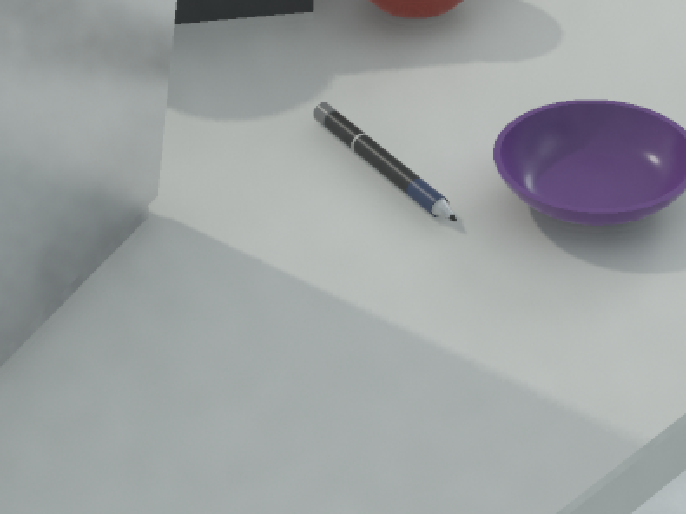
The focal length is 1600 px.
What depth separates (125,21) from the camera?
0.582 metres

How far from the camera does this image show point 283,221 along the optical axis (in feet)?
2.222

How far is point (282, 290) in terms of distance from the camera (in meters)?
0.639

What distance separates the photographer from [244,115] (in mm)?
746
